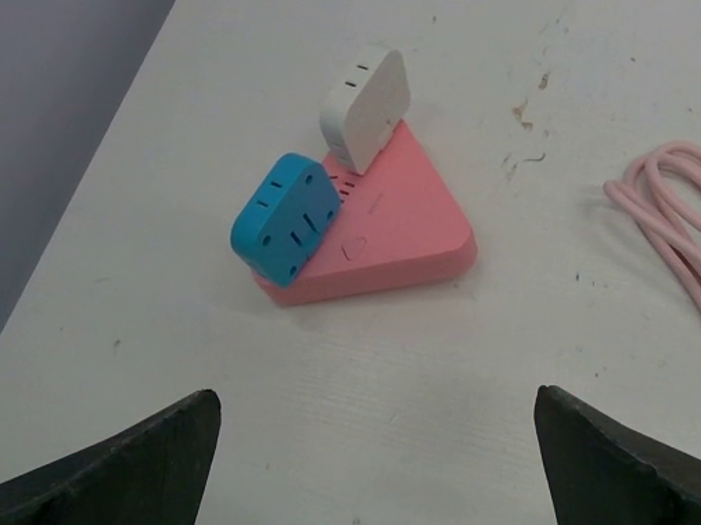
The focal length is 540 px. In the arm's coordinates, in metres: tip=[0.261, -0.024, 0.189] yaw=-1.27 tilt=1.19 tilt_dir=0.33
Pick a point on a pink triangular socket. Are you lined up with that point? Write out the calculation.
Pink triangular socket: at (401, 233)
Where the gripper would land, going straight down: (412, 453)
Offset right in the image ≈ -0.004 m
Offset up in the image ≈ 0.119 m
Image right, in the arm's axes = (cos(yaw), sin(yaw)) = (cos(-1.27), sin(-1.27)) = (0.296, -0.955)
Image up, in the arm's axes = (-sin(yaw), cos(yaw)) = (0.955, 0.296)
Move = offset right × image right + offset up × image up = -0.004 × (0.296, -0.955) + 0.119 × (0.955, 0.296) = (0.112, 0.039) m
Goal = tip + move = (0.261, -0.024) + (0.112, 0.039) = (0.373, 0.015) m
Distance to move = √(0.112² + 0.039²) = 0.119 m
Lined up (within 0.02 m)? 0.119 ≥ 0.02, so no
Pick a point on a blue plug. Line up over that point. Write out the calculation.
Blue plug: at (280, 227)
Where the gripper would land, going straight down: (412, 453)
Offset right in the image ≈ -0.063 m
Offset up in the image ≈ 0.105 m
Image right, in the arm's axes = (cos(yaw), sin(yaw)) = (cos(-1.27), sin(-1.27)) = (0.296, -0.955)
Image up, in the arm's axes = (-sin(yaw), cos(yaw)) = (0.955, 0.296)
Move = offset right × image right + offset up × image up = -0.063 × (0.296, -0.955) + 0.105 × (0.955, 0.296) = (0.082, 0.091) m
Goal = tip + move = (0.261, -0.024) + (0.082, 0.091) = (0.343, 0.067) m
Distance to move = √(0.082² + 0.091²) = 0.122 m
Lined up before the move (within 0.02 m)? 0.122 ≥ 0.02, so no
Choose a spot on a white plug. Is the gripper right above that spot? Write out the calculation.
White plug: at (366, 105)
Where the gripper would land, going straight down: (412, 453)
Offset right in the image ≈ -0.021 m
Offset up in the image ≈ 0.179 m
Image right, in the arm's axes = (cos(yaw), sin(yaw)) = (cos(-1.27), sin(-1.27)) = (0.296, -0.955)
Image up, in the arm's axes = (-sin(yaw), cos(yaw)) = (0.955, 0.296)
Move = offset right × image right + offset up × image up = -0.021 × (0.296, -0.955) + 0.179 × (0.955, 0.296) = (0.165, 0.073) m
Goal = tip + move = (0.261, -0.024) + (0.165, 0.073) = (0.426, 0.049) m
Distance to move = √(0.165² + 0.073²) = 0.180 m
Lined up (within 0.02 m)? 0.180 ≥ 0.02, so no
